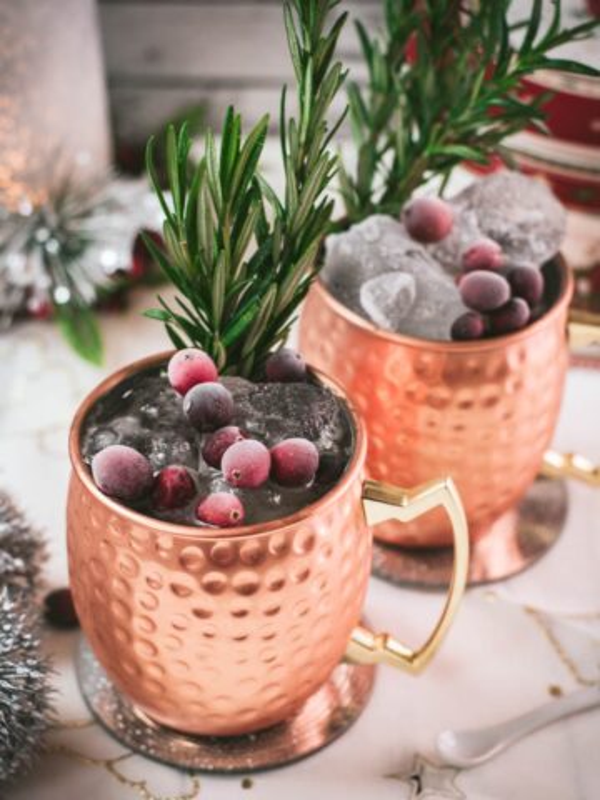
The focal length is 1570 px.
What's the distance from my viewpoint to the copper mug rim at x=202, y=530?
45 cm
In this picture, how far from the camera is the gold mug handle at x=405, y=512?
49 cm
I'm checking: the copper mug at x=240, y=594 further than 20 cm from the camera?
yes
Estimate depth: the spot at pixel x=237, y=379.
50 cm
